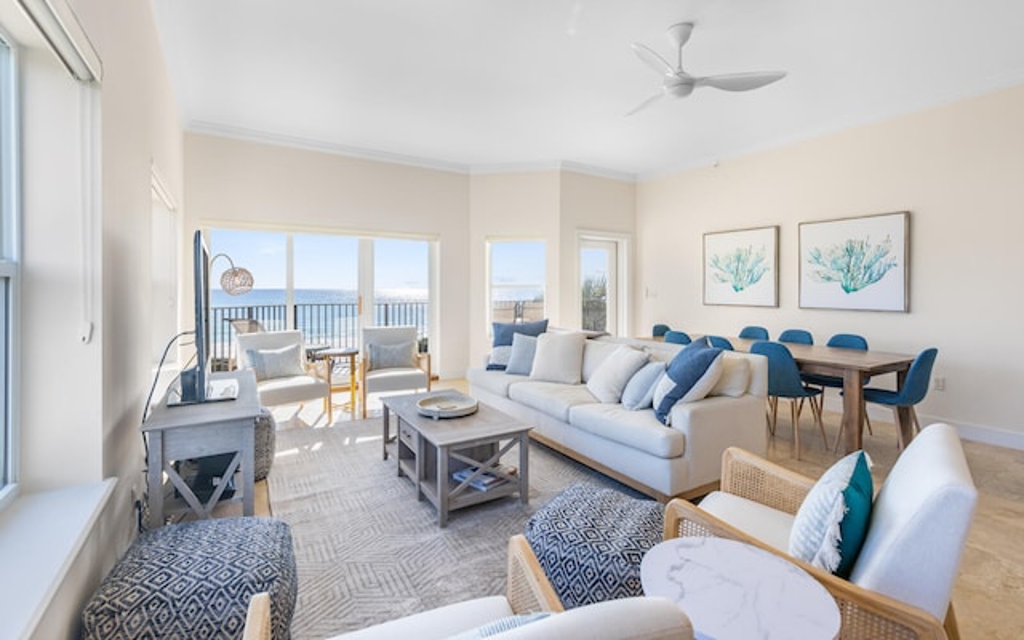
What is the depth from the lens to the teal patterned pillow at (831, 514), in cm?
124.8
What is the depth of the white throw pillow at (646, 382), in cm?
300.6
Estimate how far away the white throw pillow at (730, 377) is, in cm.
289.5
